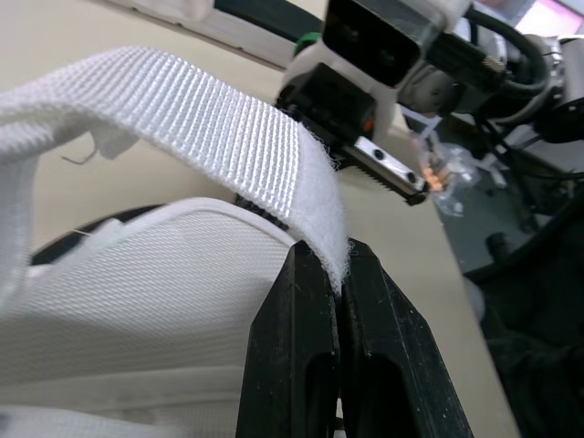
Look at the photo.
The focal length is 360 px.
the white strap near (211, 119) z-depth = 3 inches
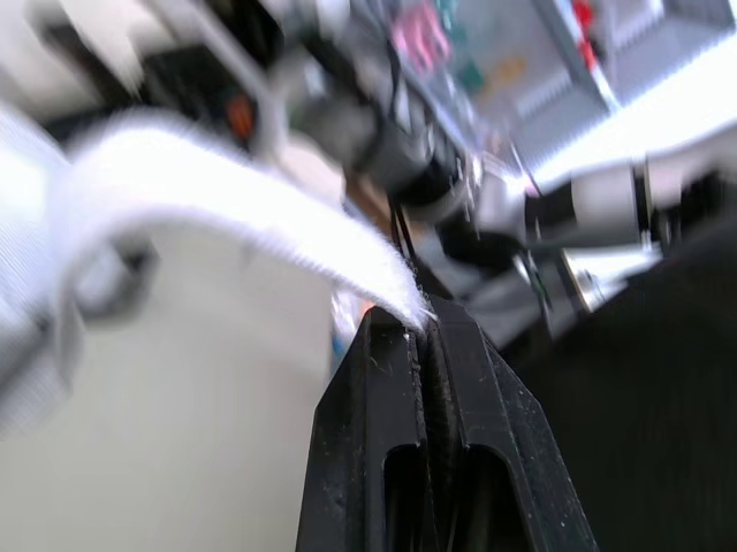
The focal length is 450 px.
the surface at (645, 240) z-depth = 12 inches
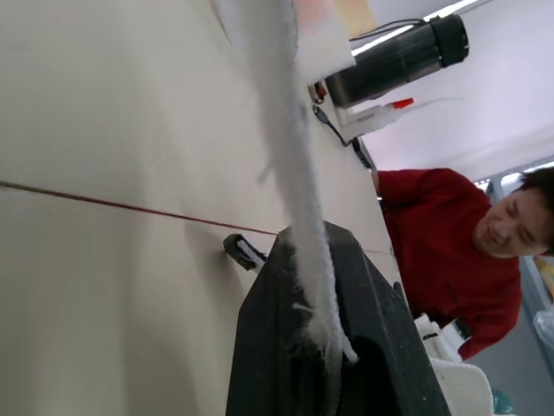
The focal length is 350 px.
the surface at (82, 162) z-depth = 4 inches
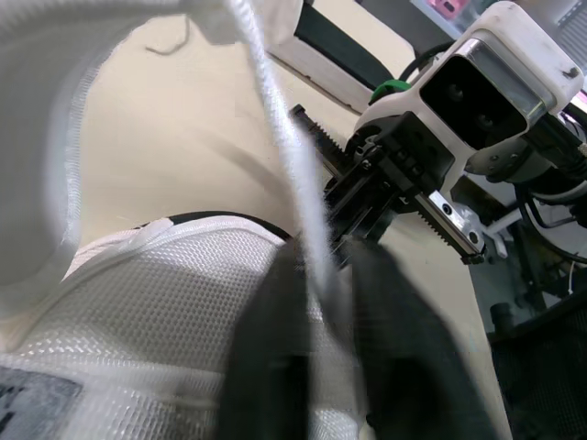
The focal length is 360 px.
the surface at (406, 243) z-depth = 10 inches
